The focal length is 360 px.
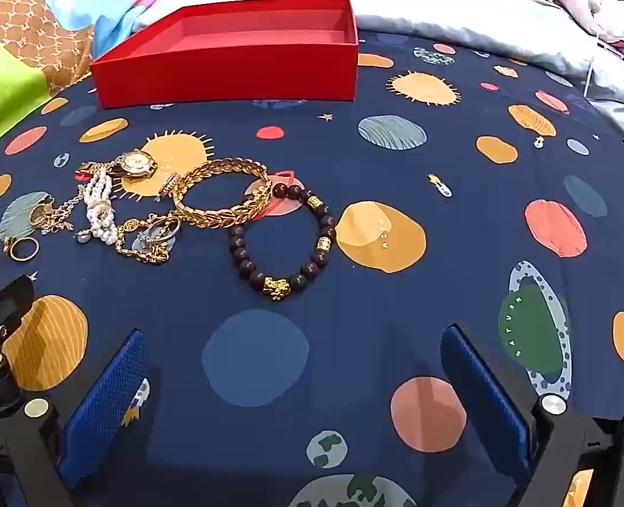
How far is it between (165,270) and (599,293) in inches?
9.08

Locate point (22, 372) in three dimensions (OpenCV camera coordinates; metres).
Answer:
(-0.132, 0.058, 0.120)

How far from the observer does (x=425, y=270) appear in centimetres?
16.4

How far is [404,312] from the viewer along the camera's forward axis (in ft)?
0.49

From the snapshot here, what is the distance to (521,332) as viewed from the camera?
141 mm

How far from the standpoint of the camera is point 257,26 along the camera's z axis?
1.385 feet

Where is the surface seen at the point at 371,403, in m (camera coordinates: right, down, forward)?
(0.022, 0.056, 0.125)

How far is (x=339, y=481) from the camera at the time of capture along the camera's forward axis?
105 mm

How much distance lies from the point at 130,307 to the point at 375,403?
114 mm

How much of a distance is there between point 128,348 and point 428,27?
50.1 centimetres

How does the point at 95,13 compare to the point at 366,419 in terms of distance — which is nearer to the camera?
the point at 366,419

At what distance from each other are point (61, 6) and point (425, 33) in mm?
578

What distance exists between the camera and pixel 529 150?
0.782 ft

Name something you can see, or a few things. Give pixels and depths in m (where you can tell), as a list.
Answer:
- gold ring (21,247)
- gold chain bracelet (224,191)
- gold watch (134,164): 0.210 m
- dark bead bracelet (283,240)
- pearl bracelet (98,205)
- empty red box (230,69): 0.254 m

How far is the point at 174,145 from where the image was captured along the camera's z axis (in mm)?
234

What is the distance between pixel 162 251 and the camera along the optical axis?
171 millimetres

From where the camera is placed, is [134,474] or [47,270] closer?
[134,474]

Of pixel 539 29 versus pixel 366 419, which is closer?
pixel 366 419
